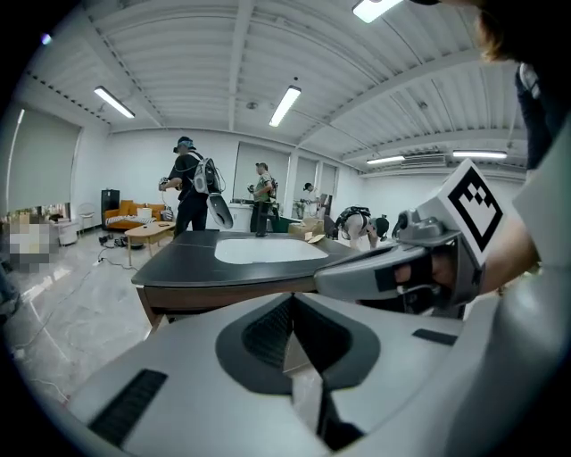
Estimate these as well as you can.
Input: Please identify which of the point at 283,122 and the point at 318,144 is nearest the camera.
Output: point at 283,122
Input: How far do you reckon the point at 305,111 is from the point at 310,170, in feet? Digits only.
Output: 7.0
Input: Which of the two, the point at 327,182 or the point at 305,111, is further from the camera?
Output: point at 327,182
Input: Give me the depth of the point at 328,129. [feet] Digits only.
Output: 9.1
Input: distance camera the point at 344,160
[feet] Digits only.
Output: 13.4
